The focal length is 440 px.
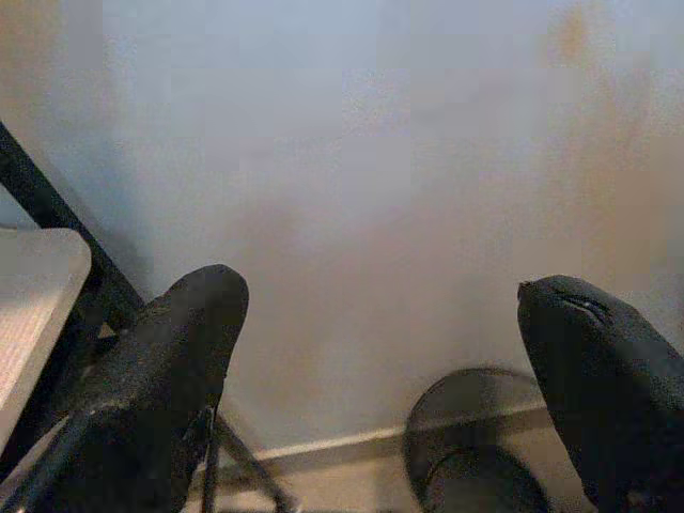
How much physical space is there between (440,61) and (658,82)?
0.661 ft

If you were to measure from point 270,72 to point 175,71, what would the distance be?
0.219 ft

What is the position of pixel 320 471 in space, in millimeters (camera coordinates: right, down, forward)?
(-48, 406, 815)

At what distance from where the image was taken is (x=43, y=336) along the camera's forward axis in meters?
0.275

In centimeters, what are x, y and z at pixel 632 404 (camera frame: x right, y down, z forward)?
(4.2, 2.2, 6.4)

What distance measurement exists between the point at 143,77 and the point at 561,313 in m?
0.322

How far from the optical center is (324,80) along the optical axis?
1.077 feet

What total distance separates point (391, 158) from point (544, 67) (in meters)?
0.141

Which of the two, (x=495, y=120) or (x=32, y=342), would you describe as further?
(x=495, y=120)

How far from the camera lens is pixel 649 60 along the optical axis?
35.7 cm

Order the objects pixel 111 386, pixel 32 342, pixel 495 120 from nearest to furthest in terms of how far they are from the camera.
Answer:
1. pixel 111 386
2. pixel 32 342
3. pixel 495 120

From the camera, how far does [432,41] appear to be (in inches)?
12.56

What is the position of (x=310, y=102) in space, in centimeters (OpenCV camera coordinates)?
(-2.7, -12.0, 33.9)

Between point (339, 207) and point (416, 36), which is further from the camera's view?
point (339, 207)

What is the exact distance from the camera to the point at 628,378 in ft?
0.210

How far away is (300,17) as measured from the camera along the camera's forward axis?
0.966ft

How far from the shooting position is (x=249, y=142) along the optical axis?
35.6 cm

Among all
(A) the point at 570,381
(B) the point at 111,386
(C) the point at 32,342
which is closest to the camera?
(B) the point at 111,386

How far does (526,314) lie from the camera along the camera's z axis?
0.097m

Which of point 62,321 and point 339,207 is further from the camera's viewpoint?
point 339,207

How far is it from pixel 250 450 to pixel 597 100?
0.760m

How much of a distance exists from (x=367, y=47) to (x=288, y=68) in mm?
60

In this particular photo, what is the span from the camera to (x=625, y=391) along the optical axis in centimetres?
6.5
